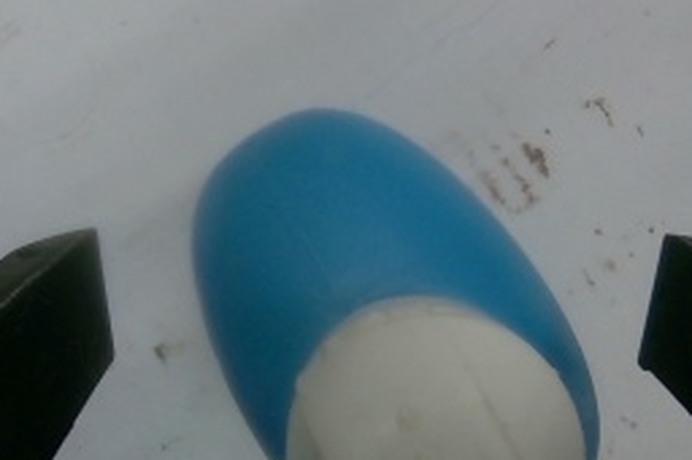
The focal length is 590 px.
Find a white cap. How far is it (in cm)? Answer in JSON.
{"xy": [436, 458], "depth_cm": 5.4}
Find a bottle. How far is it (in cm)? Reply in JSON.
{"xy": [401, 355], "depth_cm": 5.9}
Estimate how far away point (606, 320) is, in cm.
24.6
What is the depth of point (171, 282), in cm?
25.6
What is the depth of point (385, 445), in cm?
5.5
